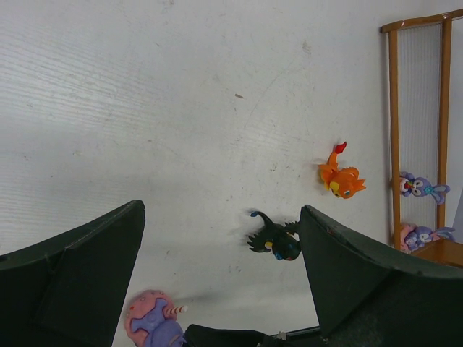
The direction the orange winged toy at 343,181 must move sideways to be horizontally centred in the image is left.
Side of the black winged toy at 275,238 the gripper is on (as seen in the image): left
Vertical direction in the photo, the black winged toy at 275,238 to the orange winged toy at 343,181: up.
